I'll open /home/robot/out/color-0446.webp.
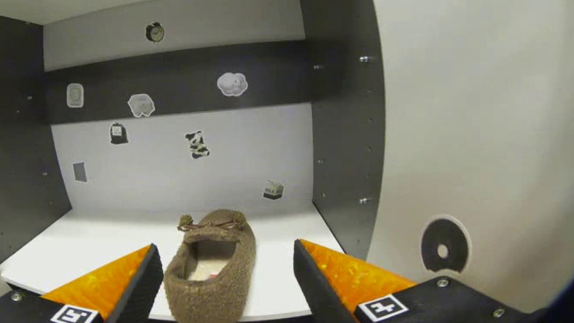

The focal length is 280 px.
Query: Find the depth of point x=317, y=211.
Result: 53.3 cm
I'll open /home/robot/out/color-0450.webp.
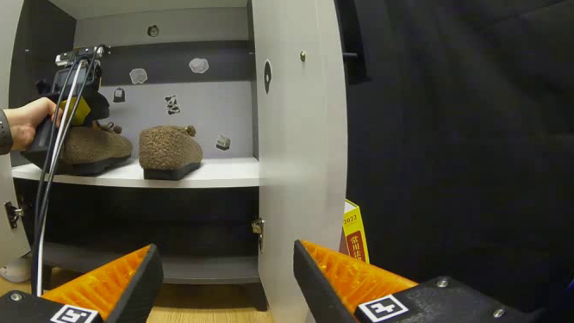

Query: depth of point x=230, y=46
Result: 66.7 cm
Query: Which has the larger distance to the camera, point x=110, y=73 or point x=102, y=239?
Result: point x=110, y=73
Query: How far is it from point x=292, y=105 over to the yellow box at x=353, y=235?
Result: 37.7 cm
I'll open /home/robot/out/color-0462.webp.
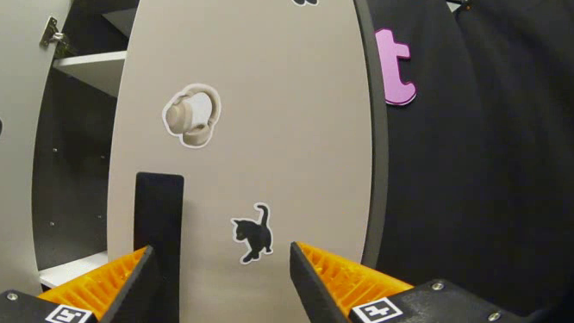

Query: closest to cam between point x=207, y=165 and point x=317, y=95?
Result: point x=207, y=165
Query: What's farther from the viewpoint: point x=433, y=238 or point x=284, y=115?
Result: point x=433, y=238
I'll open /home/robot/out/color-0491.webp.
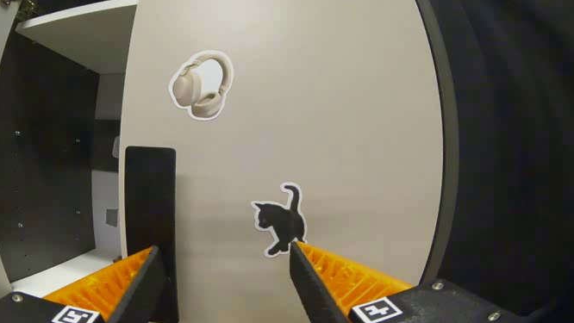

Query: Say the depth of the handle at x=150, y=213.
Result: 13.9 cm
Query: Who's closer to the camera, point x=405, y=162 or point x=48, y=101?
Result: point x=405, y=162
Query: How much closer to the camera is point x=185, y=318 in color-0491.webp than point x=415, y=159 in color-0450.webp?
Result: 69.1 cm
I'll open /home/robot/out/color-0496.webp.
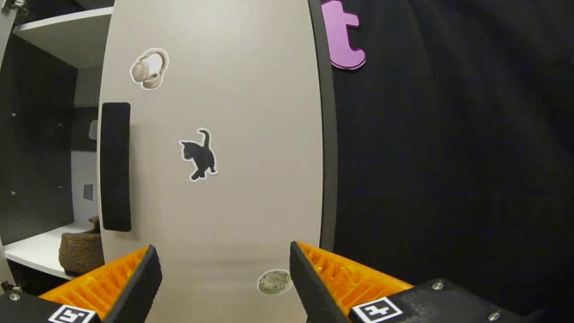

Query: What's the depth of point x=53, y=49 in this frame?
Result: 33.9 cm
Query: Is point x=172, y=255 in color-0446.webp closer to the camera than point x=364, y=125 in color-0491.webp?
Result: no
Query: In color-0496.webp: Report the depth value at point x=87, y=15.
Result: 25.9 cm
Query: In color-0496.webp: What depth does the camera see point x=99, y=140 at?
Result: 21.3 cm
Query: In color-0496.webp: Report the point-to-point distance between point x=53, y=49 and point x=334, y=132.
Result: 53.6 cm
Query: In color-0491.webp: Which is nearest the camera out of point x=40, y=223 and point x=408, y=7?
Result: point x=408, y=7
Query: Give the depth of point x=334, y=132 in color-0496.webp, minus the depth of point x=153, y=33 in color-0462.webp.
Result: 9.6 cm
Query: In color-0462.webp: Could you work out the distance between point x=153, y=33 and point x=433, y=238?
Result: 83.2 cm
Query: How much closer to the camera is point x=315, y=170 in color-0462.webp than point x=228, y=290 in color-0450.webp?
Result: 28.6 cm
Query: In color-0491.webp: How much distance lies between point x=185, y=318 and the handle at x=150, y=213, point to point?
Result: 11.7 cm
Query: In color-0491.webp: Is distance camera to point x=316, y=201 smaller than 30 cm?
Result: yes
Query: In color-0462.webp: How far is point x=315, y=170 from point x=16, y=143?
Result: 40.8 cm
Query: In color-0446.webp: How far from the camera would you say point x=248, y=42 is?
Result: 42.3 cm
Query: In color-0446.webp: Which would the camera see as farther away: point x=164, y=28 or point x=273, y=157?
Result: point x=273, y=157
